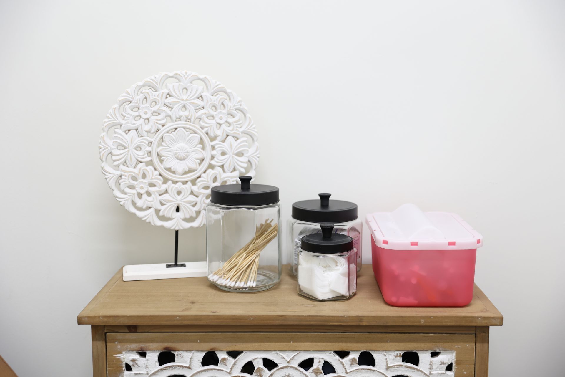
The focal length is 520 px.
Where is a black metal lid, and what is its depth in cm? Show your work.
Pixel: (244, 194)
Edge pixels: (210, 194), (278, 194)
Size in the image = 278 - 210 = 68 px
True size: about 11.9 cm
Distance from the camera = focal length * true size / size in the image = 520 * 11.9 / 68 = 91.0 cm
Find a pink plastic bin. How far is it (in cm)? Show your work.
Pixel: (423, 257)
Edge pixels: (366, 221), (472, 285)
Size in the image = sqrt((472 - 366)^2 + (285 - 221)^2) = 124 px
True size: about 20.7 cm
Distance from the camera = focal length * true size / size in the image = 520 * 20.7 / 124 = 86.8 cm
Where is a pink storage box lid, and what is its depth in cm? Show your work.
Pixel: (421, 230)
Edge pixels: (367, 224), (482, 237)
Size in the image = sqrt((482 - 367)^2 + (237 - 224)^2) = 116 px
True size: about 20.0 cm
Distance from the camera = focal length * true size / size in the image = 520 * 20.0 / 116 = 89.7 cm
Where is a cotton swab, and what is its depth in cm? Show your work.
Pixel: (246, 260)
Edge pixels: (224, 285), (275, 223)
Size in the image = sqrt((275 - 224)^2 + (285 - 223)^2) = 80 px
True size: about 14.5 cm
Distance from the camera = focal length * true size / size in the image = 520 * 14.5 / 80 = 94.2 cm
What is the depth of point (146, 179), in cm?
99.5
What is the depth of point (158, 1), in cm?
106.0
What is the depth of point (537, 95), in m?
1.082
